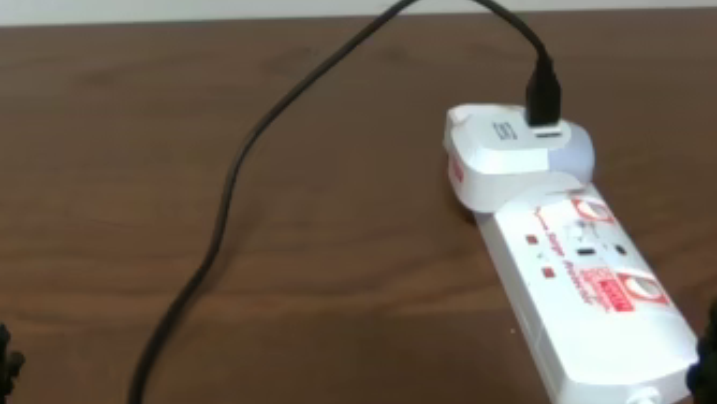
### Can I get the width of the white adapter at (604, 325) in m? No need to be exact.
about 0.06 meters

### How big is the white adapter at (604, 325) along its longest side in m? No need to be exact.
about 0.15 meters

